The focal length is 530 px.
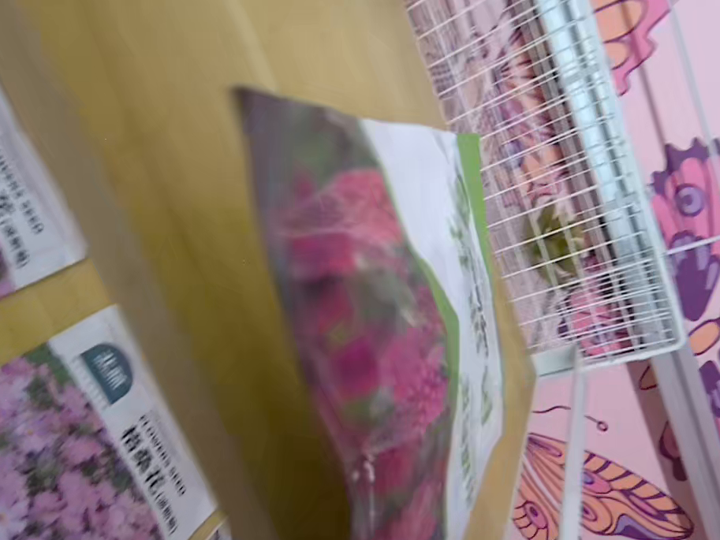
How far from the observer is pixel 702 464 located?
16.11 inches

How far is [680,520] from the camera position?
47.0cm

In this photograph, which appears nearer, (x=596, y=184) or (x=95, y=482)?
(x=95, y=482)

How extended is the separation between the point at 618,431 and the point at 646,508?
0.080 meters

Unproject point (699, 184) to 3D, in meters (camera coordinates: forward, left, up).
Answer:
(0.384, -0.251, 0.058)

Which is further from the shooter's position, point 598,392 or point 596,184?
point 598,392

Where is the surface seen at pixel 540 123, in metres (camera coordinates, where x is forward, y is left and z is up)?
(0.411, -0.141, 0.105)

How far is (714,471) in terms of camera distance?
1.327ft

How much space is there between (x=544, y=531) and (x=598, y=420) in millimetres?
138

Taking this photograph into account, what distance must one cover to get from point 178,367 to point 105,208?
2.7 centimetres

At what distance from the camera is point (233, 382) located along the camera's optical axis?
96 millimetres

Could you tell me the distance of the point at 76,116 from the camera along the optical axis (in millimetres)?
88

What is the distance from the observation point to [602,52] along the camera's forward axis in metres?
0.348

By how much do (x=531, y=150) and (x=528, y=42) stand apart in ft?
0.241

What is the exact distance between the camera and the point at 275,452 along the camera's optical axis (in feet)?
0.321

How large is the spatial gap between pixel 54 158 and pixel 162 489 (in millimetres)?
208

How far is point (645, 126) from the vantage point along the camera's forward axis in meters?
0.388

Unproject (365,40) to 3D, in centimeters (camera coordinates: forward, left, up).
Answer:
(19.7, -0.3, 7.7)

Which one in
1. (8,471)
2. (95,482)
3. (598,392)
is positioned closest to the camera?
(8,471)

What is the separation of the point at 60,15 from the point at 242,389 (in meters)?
0.065

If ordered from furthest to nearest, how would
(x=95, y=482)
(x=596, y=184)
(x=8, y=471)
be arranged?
(x=596, y=184) > (x=95, y=482) > (x=8, y=471)

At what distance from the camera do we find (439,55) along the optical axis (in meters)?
0.430

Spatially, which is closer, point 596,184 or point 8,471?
point 8,471
